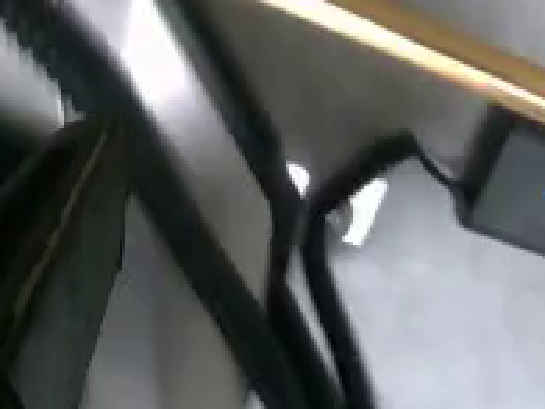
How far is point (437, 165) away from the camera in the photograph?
2.033 ft

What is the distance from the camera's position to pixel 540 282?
0.662 metres

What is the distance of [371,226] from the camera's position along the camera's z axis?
64.5 centimetres

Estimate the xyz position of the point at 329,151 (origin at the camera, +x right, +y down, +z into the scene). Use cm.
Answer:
(4.0, -3.6, 62.1)

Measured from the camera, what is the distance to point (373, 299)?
2.203 feet

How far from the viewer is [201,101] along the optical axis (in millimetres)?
390

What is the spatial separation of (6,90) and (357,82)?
264mm

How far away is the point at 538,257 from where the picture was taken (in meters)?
0.652

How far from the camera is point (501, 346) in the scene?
0.689 metres

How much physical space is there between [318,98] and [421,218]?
11.4 centimetres

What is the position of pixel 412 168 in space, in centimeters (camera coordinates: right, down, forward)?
(9.8, -2.5, 62.2)

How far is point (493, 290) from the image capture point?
66.7 cm

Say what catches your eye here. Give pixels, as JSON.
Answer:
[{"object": "gold handle", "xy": [462, 57]}]
